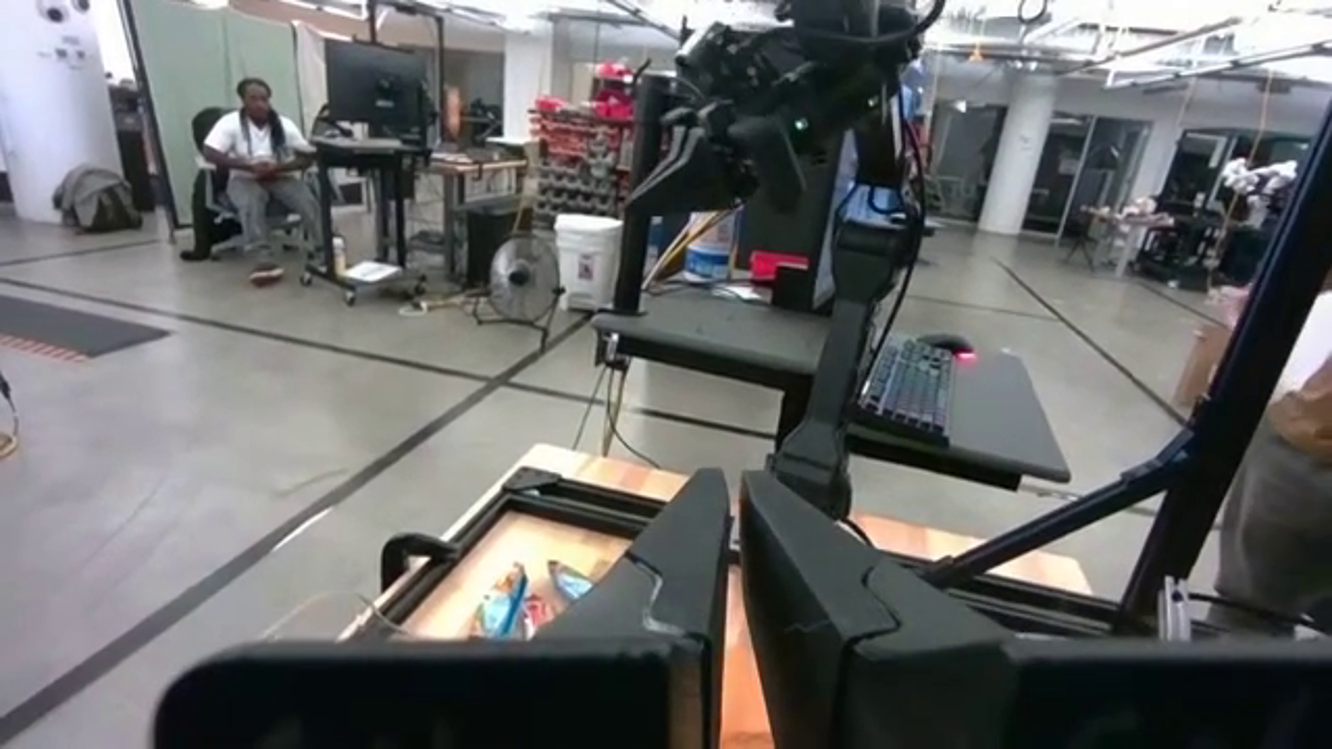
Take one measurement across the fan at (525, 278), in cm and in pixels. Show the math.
True span ≈ 52.1 cm
Edges: (510, 321), (540, 239)
Span in pixels = √((540 − 510)² + (321 − 239)²) = 87 px
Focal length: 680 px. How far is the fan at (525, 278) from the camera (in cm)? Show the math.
Depth = focal length × true span ÷ span in pixels = 680 × 52.1 ÷ 87 = 407.2 cm
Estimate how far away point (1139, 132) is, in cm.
479.1
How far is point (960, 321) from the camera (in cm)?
443.2
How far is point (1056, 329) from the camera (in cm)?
449.6
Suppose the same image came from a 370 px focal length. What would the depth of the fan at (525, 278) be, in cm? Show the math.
Depth = focal length × true span ÷ span in pixels = 370 × 52.1 ÷ 87 = 221.6 cm
